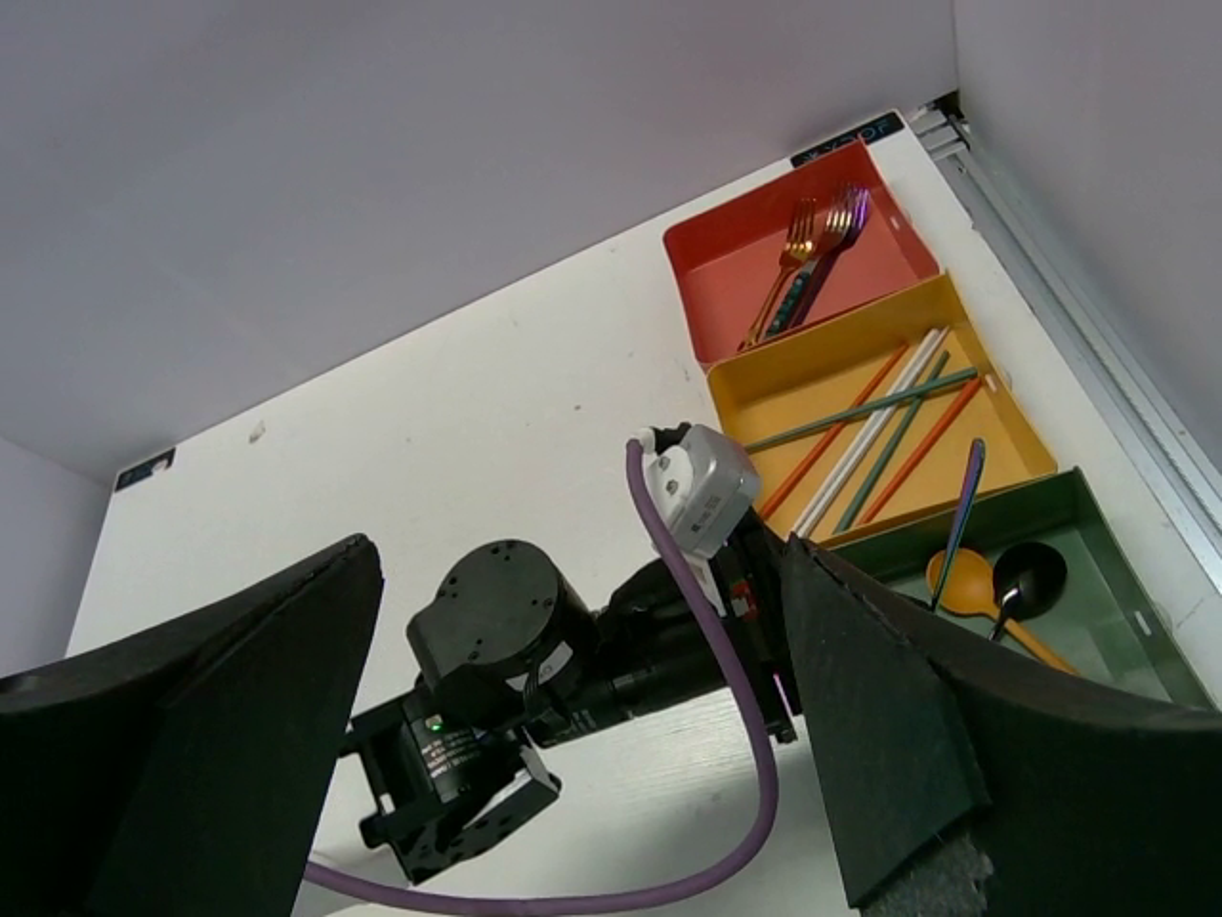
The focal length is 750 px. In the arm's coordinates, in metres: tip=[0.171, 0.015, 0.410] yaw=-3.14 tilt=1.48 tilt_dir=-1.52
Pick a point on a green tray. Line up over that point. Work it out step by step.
Green tray: at (1104, 629)
Spot straight below the gripper: (883, 824)
Offset right in the picture ≈ 0.149 m
Offset up in the picture ≈ 0.100 m
Picture right, in the arm's axes = (cos(yaw), sin(yaw)) = (cos(-3.14), sin(-3.14)) = (-1.000, -0.002)
Picture up, in the arm's axes = (-sin(yaw), cos(yaw)) = (0.002, -1.000)
Move = offset right × picture right + offset up × picture up = 0.149 × (-1.000, -0.002) + 0.100 × (0.002, -1.000) = (-0.149, -0.100) m
Target = tip + move = (0.171, 0.015) + (-0.149, -0.100) = (0.022, -0.085) m
Distance to move = √((-0.149)² + (-0.100)²) = 0.179 m
Lined up before the move (within 0.02 m)? 0.179 ≥ 0.02, so no
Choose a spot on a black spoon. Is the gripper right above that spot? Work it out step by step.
Black spoon: at (1028, 574)
Spot straight below the gripper: (883, 824)
Offset right in the picture ≈ 0.117 m
Offset up in the picture ≈ 0.140 m
Picture right, in the arm's axes = (cos(yaw), sin(yaw)) = (cos(-3.14), sin(-3.14)) = (-1.000, -0.002)
Picture up, in the arm's axes = (-sin(yaw), cos(yaw)) = (0.002, -1.000)
Move = offset right × picture right + offset up × picture up = 0.117 × (-1.000, -0.002) + 0.140 × (0.002, -1.000) = (-0.117, -0.140) m
Target = tip + move = (0.171, 0.015) + (-0.117, -0.140) = (0.054, -0.125) m
Distance to move = √((-0.117)² + (-0.140)²) = 0.182 m
Lined up (within 0.02 m)? 0.182 ≥ 0.02, so no
